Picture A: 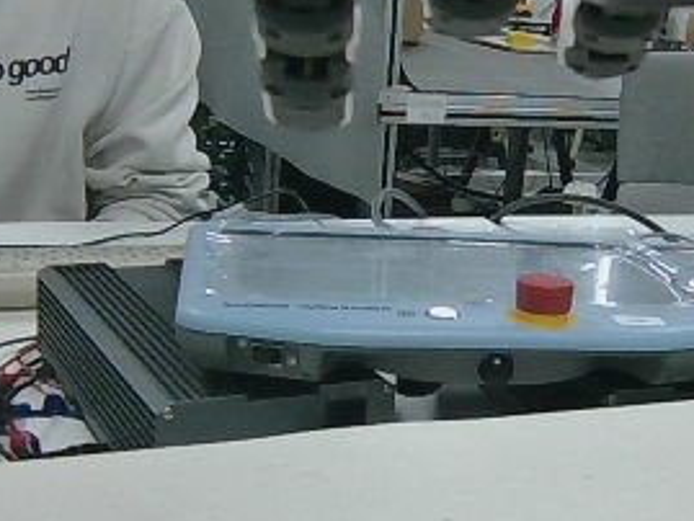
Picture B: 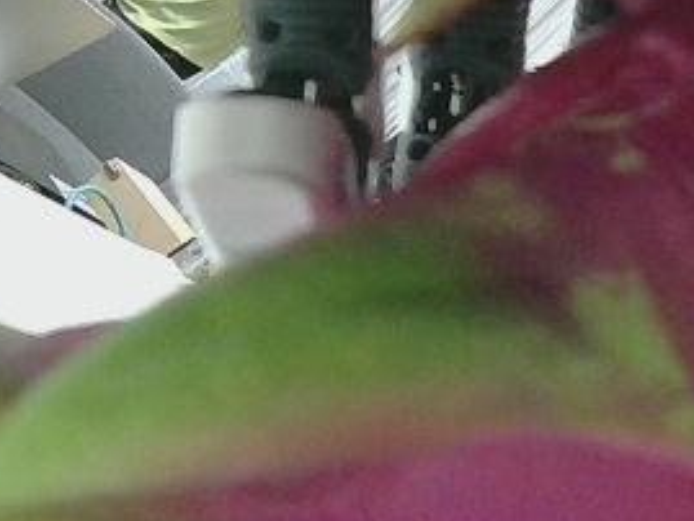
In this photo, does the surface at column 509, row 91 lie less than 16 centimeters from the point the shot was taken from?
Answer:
Yes.
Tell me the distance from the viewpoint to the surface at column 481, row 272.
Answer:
About 9.7 centimeters.
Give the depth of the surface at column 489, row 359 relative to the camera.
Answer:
About 9.5 centimeters.
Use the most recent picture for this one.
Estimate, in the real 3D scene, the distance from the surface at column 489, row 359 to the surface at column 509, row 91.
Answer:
About 2.5 centimeters.
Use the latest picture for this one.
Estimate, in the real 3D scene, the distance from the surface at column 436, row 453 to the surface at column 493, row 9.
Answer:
About 6.2 centimeters.
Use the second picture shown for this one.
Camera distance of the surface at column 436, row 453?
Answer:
About 9.7 centimeters.
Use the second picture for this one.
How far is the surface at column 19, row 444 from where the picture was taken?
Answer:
About 10.5 centimeters.
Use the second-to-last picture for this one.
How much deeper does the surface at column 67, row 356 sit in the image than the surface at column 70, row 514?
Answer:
About 28.7 centimeters.
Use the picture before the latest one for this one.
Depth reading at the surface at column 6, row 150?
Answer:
About 128.1 centimeters.
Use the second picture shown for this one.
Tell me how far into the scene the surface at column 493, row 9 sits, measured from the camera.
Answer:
About 13.9 centimeters.
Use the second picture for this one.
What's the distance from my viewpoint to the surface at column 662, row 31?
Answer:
About 9.6 centimeters.
